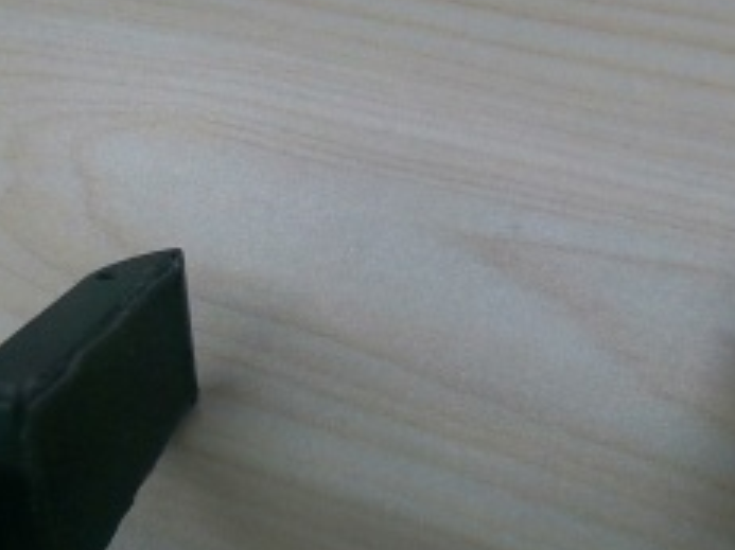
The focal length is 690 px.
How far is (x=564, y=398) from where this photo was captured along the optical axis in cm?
9.9

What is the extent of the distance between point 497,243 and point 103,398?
0.065m

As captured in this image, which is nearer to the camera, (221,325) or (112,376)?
(112,376)

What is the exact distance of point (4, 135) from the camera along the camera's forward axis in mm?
129

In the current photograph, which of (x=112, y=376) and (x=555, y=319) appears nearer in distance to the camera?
(x=112, y=376)

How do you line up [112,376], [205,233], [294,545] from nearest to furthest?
[112,376] → [294,545] → [205,233]

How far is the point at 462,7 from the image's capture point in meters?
0.132

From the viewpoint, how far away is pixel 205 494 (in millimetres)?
99

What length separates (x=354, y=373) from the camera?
0.342 ft

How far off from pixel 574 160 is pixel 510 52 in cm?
2.6

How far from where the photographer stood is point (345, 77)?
0.418 ft

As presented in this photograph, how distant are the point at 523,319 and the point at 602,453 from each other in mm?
22

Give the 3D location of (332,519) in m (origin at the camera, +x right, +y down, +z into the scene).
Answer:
(-0.004, 0.033, 0.096)

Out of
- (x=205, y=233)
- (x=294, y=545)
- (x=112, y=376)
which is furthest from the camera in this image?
(x=205, y=233)

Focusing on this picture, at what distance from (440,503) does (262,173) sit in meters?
0.062

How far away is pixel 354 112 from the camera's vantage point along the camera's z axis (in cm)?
12.4

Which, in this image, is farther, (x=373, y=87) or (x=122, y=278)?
(x=373, y=87)

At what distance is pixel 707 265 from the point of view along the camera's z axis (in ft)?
0.346

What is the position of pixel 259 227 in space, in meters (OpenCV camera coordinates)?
(-0.017, -0.008, 0.116)

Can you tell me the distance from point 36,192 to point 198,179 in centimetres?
2.8

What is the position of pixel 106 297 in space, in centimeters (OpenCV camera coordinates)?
(-2.6, 0.2, 7.3)

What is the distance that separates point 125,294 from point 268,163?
52mm

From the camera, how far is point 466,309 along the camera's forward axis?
0.106 metres
